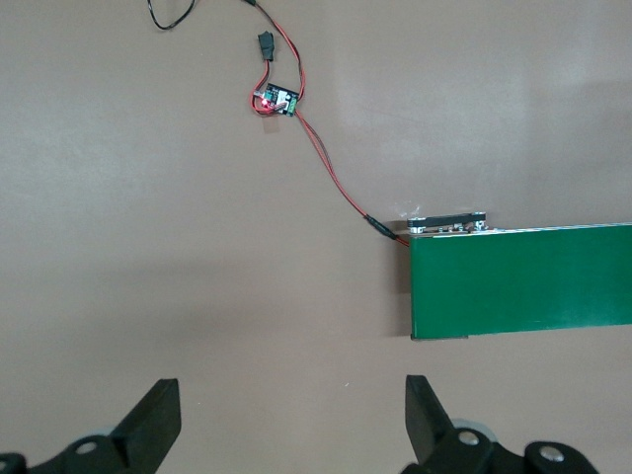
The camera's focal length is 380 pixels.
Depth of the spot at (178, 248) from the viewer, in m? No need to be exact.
0.60 metres or so.
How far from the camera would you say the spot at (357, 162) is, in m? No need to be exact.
It's roughly 0.59 metres from the lens.
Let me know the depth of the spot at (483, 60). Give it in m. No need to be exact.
The spot at (483, 60) sits about 0.57 metres away.
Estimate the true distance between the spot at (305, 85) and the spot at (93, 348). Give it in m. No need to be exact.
Straight line: 0.54 metres.
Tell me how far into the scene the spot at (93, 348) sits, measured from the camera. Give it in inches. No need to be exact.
Somewhere near 25 inches.
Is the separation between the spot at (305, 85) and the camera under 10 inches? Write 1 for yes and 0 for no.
0
